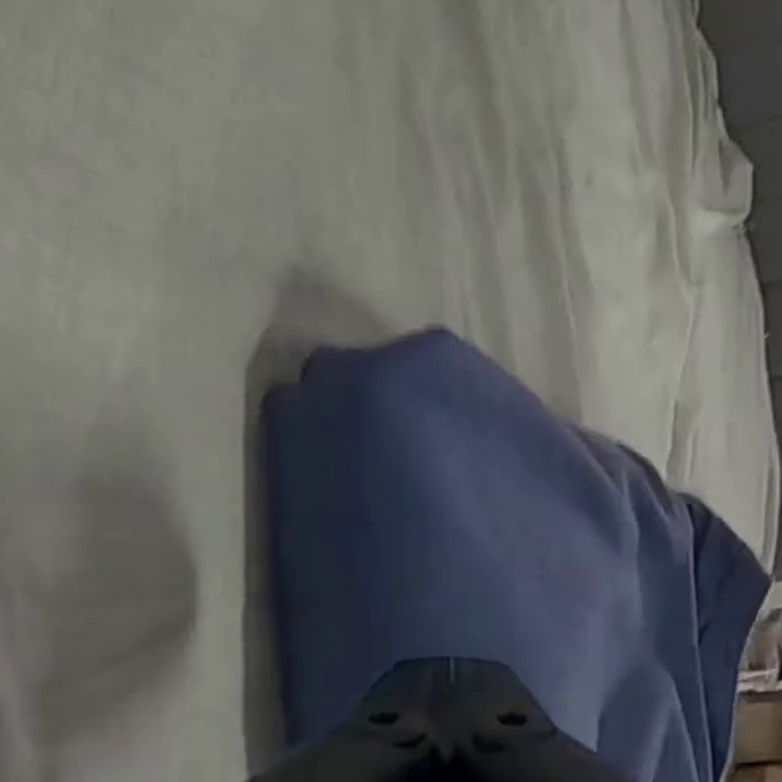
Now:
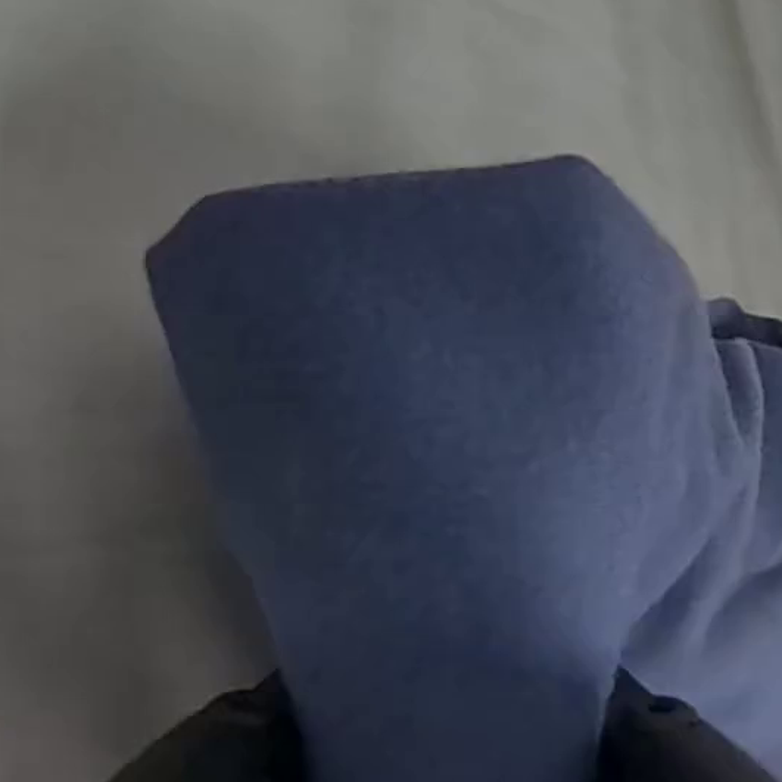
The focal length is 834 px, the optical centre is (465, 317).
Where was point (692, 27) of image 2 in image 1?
out of view
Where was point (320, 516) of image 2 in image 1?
moved
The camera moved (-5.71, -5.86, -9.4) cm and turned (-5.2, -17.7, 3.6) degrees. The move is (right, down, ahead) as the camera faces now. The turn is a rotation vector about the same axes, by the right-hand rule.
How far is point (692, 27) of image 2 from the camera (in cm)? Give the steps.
Match in image 1: out of view, so can't triangulate
Depth ≈ 31.3 cm
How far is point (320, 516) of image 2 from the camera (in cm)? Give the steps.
Match in image 1: it moved, so can't triangulate
Depth ≈ 8.4 cm
